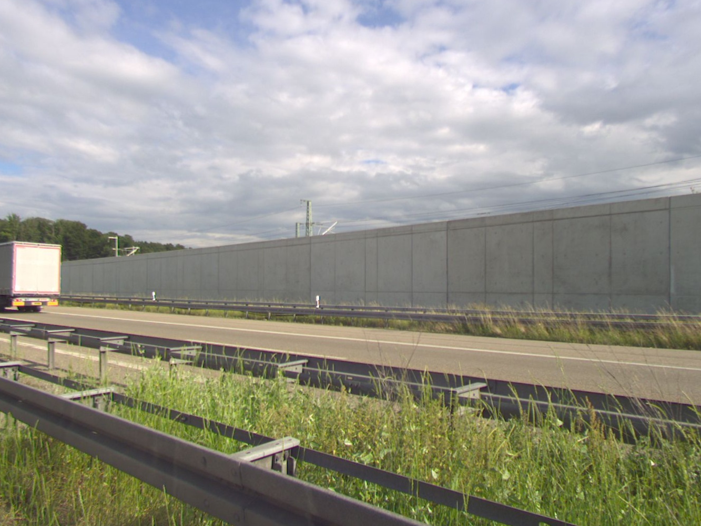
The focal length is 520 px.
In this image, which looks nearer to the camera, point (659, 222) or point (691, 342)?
point (691, 342)

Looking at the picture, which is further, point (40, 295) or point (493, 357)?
point (40, 295)

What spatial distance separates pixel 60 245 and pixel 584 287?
27.2 m

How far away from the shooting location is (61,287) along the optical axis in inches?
1143

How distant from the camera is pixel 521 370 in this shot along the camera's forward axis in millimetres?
10078

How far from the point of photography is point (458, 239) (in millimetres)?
27062

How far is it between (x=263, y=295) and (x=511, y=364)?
27.6 m

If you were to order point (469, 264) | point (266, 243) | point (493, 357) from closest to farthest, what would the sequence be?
point (493, 357), point (469, 264), point (266, 243)

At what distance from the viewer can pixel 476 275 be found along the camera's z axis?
26402 millimetres

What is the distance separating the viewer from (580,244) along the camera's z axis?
2329cm

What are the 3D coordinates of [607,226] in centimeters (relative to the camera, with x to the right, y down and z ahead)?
(1094, -148, 2264)

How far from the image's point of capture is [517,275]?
25033 millimetres

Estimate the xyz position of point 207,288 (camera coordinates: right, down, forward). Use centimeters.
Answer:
(-1120, 197, 4096)

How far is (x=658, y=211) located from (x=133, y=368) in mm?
20608

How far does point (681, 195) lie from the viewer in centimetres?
2096

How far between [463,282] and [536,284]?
3.72 meters

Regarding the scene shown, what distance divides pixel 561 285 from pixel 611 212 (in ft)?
12.1

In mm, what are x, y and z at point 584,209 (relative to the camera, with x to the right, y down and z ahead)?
(10224, -2249, 23271)

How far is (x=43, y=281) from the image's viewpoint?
28.4m

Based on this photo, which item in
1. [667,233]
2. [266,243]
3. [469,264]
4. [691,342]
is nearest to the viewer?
[691,342]

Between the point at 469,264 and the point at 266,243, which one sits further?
the point at 266,243

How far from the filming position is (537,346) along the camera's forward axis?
1496 cm

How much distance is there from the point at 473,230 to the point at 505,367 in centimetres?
1680
